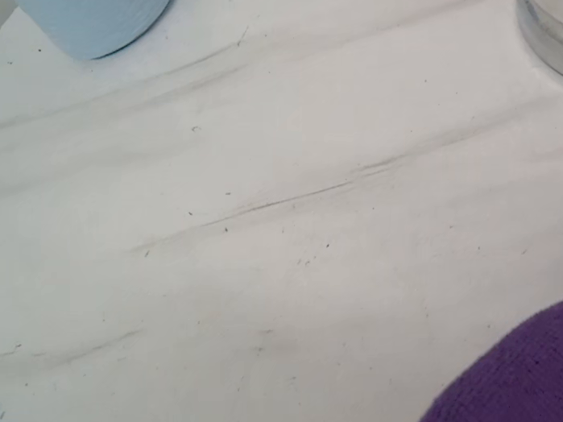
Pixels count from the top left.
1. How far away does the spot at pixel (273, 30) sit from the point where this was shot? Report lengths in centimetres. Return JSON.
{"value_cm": 37.6}
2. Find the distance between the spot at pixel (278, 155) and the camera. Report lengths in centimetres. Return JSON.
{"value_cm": 31.4}
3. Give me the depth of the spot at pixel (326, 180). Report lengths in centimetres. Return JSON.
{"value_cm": 28.8}
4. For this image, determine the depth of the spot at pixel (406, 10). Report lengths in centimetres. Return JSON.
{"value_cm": 32.7}
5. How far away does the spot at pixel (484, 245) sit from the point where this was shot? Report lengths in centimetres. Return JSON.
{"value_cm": 22.5}
